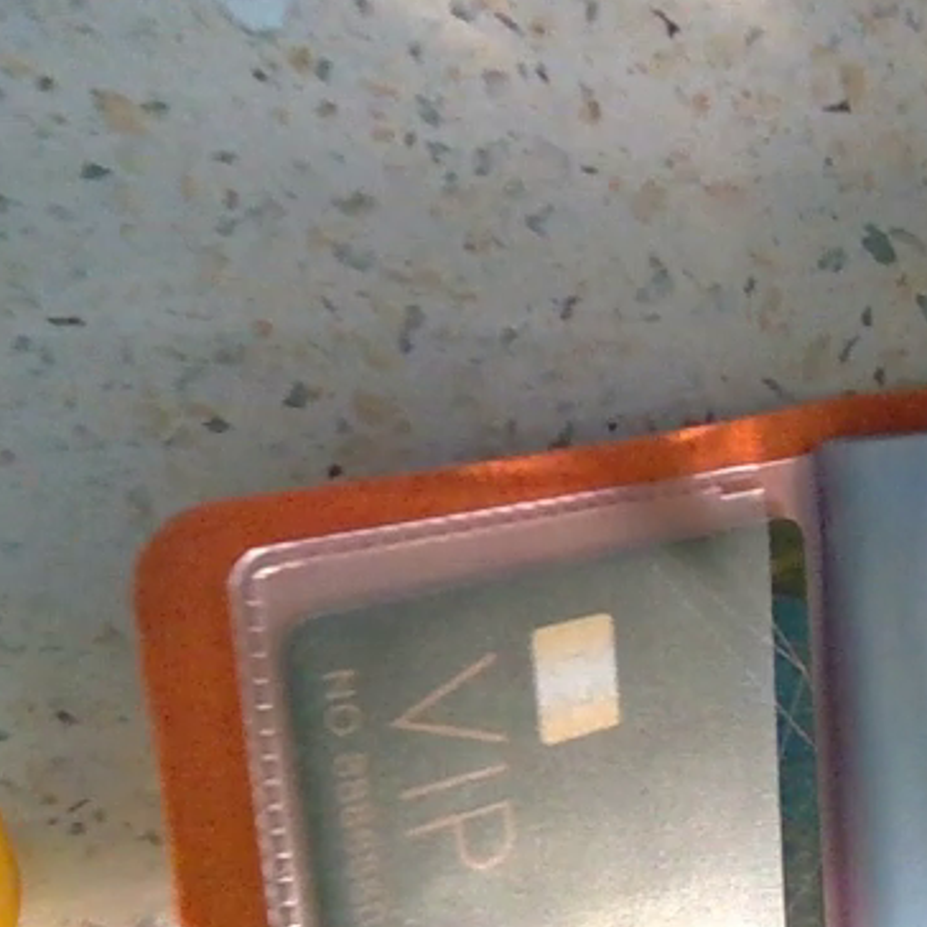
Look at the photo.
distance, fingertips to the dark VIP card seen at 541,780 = 0.5 in.
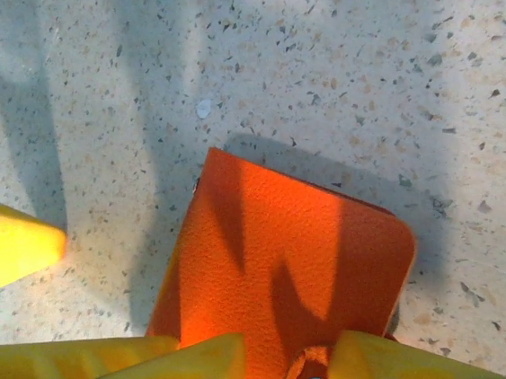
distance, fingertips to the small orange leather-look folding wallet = 0.9 in.
